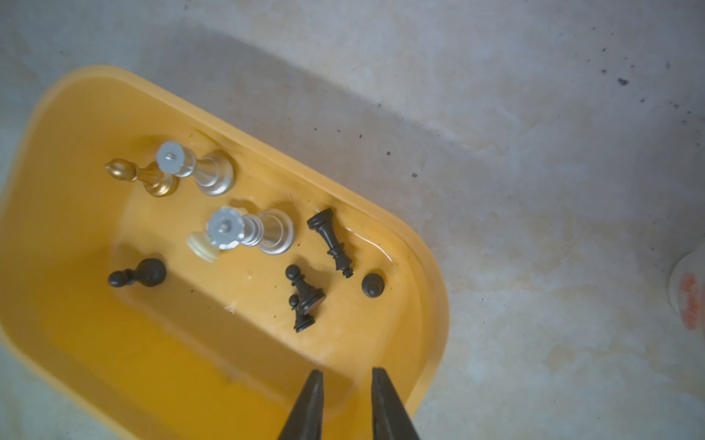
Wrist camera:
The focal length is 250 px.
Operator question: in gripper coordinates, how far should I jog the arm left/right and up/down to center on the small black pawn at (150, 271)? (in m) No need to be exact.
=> Left by 0.15 m, then down by 0.02 m
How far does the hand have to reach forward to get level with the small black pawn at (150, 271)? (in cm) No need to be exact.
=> 9 cm
